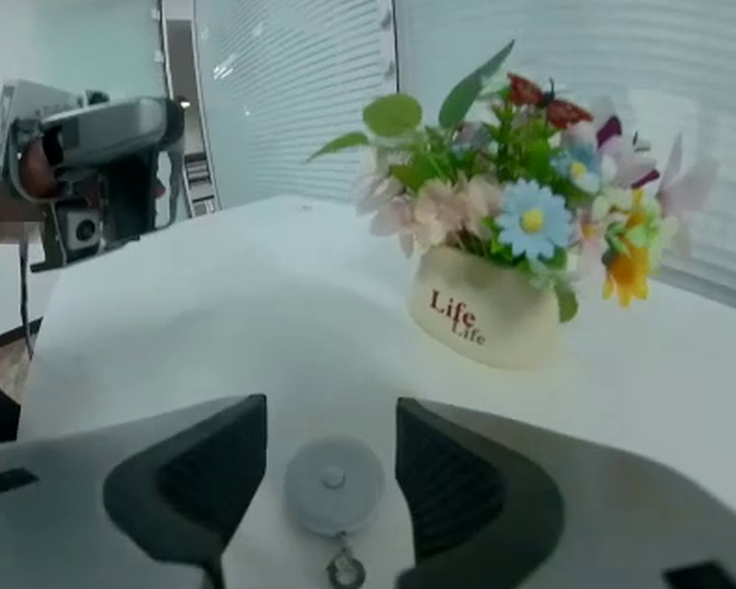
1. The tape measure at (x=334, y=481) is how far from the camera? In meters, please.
About 0.134 m.
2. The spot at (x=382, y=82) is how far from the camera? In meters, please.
About 0.448 m.
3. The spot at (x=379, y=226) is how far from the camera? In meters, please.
About 0.221 m.
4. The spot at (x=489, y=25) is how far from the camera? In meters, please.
About 0.299 m.
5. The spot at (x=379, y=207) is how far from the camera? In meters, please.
About 0.200 m.
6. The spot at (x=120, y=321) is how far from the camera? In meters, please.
About 0.241 m.
